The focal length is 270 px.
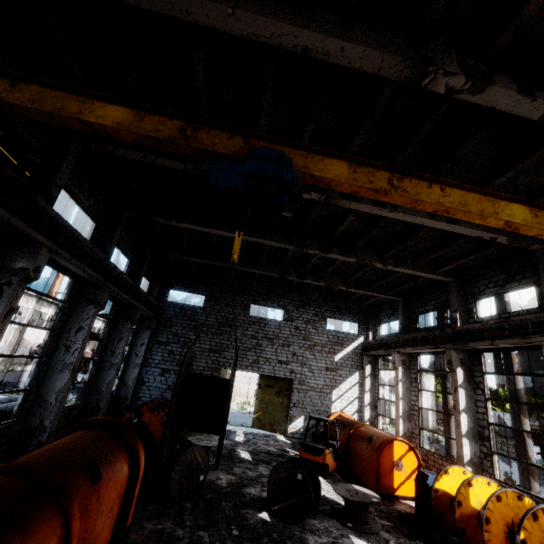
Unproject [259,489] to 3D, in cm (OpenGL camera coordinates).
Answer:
(-46, -818, -1024)

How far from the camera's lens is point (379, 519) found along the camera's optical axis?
931 cm

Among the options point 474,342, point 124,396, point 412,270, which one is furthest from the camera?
point 124,396

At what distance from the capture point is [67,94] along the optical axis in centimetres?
540

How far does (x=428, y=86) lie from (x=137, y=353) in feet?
67.7

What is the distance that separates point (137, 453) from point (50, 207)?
692 cm

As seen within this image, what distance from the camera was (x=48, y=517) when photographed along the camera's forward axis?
12.6ft

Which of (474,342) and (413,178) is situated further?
(474,342)

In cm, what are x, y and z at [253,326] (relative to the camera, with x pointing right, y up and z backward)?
(-142, -427, -2119)

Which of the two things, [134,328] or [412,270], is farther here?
[134,328]

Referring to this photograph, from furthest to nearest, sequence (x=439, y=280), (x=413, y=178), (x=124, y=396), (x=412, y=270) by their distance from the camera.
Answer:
(x=124, y=396), (x=439, y=280), (x=412, y=270), (x=413, y=178)

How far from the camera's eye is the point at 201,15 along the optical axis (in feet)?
16.5

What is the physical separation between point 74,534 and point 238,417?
942 inches

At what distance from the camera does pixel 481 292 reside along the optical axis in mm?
13305

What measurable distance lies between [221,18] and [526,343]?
13.7 m

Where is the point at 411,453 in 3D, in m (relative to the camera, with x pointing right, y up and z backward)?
(6.20, -8.04, -12.05)

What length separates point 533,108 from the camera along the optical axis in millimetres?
5727

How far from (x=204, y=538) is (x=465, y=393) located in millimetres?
12134

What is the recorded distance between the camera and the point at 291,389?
2047 cm

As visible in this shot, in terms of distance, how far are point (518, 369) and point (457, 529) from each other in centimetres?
789

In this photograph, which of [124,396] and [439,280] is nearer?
[439,280]

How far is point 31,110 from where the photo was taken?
5.08m

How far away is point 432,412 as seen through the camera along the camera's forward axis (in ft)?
128
